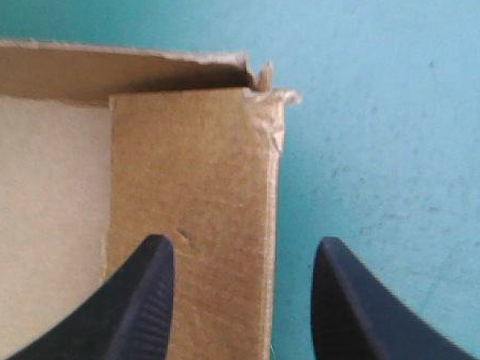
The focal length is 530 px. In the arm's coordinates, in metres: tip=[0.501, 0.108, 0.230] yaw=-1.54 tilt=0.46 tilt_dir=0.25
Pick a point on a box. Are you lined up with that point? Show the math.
Box: at (45, 154)
Going straight down, the gripper lands at: (254, 252)
Offset right in the picture ~ -0.116 m
Offset up in the picture ~ 0.034 m
Picture right, in the arm's axes = (cos(yaw), sin(yaw)) = (cos(-1.54), sin(-1.54)) = (0.031, -1.000)
Picture up, in the arm's axes = (-sin(yaw), cos(yaw)) = (1.000, 0.031)
Move = offset right * picture right + offset up * picture up = -0.116 * (0.031, -1.000) + 0.034 * (1.000, 0.031) = (0.030, 0.117) m
Goal = tip + move = (0.501, 0.108) + (0.030, 0.117) = (0.531, 0.225) m
Length of the move = sqrt(0.030**2 + 0.117**2) = 0.121 m
Lined up (within 0.02 m)? 0.121 >= 0.02, so no
